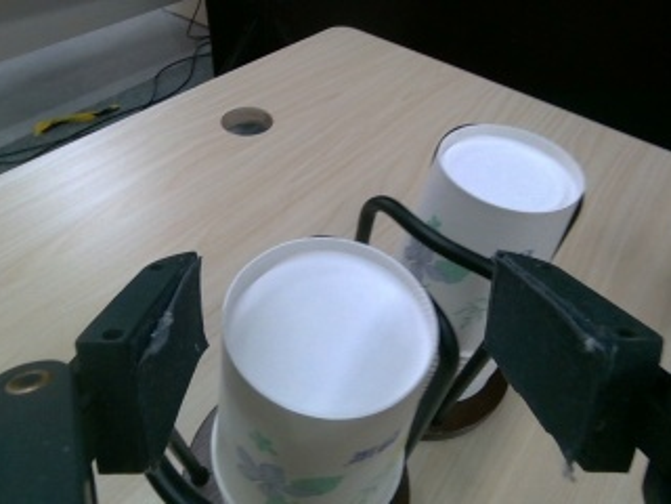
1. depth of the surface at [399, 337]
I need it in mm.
about 115 millimetres
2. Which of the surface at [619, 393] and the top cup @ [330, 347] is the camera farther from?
the top cup @ [330, 347]
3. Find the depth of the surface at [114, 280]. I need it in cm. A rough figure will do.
about 29 centimetres
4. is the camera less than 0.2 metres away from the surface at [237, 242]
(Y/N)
N
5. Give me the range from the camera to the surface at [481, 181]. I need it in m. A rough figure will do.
about 0.17 metres
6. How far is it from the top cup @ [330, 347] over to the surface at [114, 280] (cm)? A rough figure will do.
about 23 centimetres
